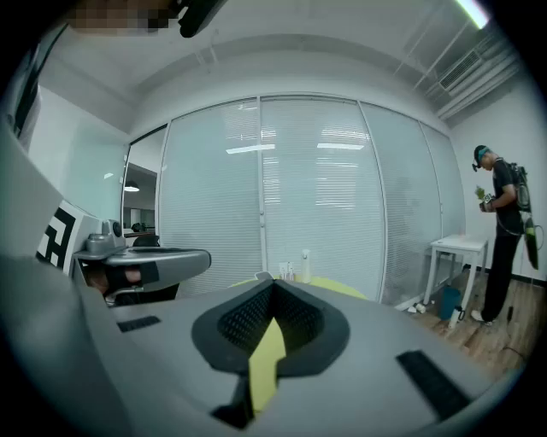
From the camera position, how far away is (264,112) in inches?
35.96

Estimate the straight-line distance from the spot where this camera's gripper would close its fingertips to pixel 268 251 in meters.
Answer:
0.824

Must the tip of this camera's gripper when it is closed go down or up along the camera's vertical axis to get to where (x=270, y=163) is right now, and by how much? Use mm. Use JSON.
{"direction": "up", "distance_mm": 443}

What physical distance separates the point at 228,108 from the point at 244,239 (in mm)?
1133

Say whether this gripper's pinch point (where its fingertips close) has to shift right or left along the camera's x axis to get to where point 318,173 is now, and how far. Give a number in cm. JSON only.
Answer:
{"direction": "right", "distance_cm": 33.7}

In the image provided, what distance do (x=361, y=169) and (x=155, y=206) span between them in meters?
1.745

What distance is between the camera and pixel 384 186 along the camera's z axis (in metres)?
0.877

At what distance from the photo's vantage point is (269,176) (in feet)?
2.988

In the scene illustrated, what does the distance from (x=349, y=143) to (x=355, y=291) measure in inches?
42.11

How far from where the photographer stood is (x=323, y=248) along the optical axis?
2.968 ft

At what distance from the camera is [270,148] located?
2.990 feet

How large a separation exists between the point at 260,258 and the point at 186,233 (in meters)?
0.610

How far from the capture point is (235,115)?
35.75 inches

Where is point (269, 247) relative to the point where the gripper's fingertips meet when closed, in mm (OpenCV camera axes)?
(-25, 175, 799)

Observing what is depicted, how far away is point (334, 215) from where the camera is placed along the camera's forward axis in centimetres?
90.5

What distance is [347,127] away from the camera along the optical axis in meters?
0.900

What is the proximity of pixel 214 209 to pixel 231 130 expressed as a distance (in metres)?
0.659

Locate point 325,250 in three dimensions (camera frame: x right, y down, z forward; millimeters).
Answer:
(380, 256, 904)

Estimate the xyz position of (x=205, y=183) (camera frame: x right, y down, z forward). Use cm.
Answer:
(-52.2, -25.3, 90.0)

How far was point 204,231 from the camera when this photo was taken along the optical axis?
2.935ft

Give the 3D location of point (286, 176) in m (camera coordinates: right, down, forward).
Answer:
(0.092, -0.290, 0.910)

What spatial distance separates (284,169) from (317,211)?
15.38 inches
